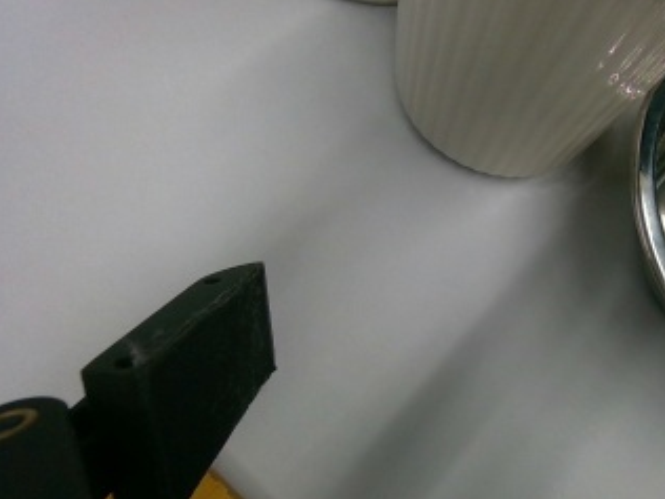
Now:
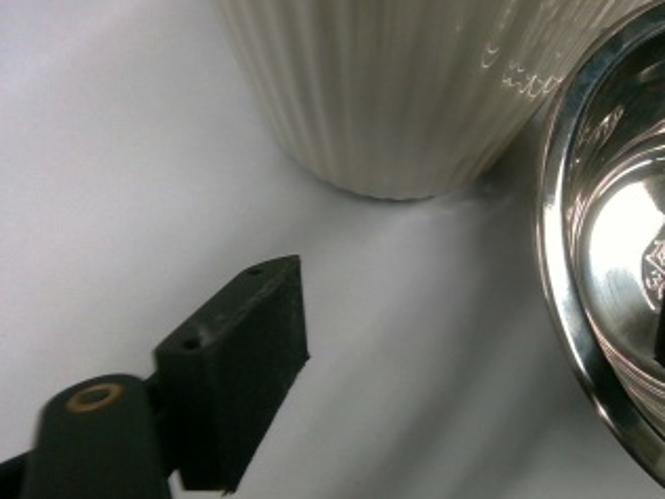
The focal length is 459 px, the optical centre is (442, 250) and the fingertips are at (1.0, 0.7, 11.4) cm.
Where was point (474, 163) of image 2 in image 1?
[571, 150]
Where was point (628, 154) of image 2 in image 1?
out of view
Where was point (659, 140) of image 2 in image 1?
out of view
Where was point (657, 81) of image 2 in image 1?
out of view
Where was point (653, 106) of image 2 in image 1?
out of view
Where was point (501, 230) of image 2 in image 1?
[586, 210]
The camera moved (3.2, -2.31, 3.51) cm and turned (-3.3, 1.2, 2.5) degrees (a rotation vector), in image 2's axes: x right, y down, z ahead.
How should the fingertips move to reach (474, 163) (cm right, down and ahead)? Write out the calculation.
Match in image 1: (571, 150)
Lens distortion: small
With the camera's turn undone = (571, 150) rotated by (3.3, -1.2, -2.5) degrees = (557, 117)
Shift in x = 557 - 474 = 83 px
Pixels from centre = 557 - 442 = 115 px
Depth = (focal length * move right - pixels from centre * move ahead) / shift = (459 * 3.2 - 115 * 3.51) / 83 = (1468.8 - 403.65) / 83 = 1065.15 / 83 = 12.8 cm
Right of the camera = (x - centre x) * depth / focal length = (474 - 442) * 12.8 / 459 = 0.9 cm
Down from the camera = (y - centre y) * depth / focal length = (163 - 250) * 12.8 / 459 = -2.4 cm
From the fingertips = (right, down, depth) - fingertips = (0.9, -2.4, 12.8) - (1.0, 0.7, 11.4) = (-0.1, -3.1, 1.4) cm
Between the fingers? no
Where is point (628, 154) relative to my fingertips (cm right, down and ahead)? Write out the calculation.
Match in image 1: out of view, so can't triangulate
Depth ~ 14.5 cm
Right of the camera = (x - centre x) * depth / focal length = (628 - 442) * 14.5 / 459 = 5.9 cm
Down from the camera = (y - centre y) * depth / focal length = (154 - 250) * 14.5 / 459 = -3.0 cm
From the fingertips = (right, down, depth) - fingertips = (5.9, -3.0, 14.5) - (1.0, 0.7, 11.4) = (4.9, -3.7, 3.1) cm
Between the fingers? no
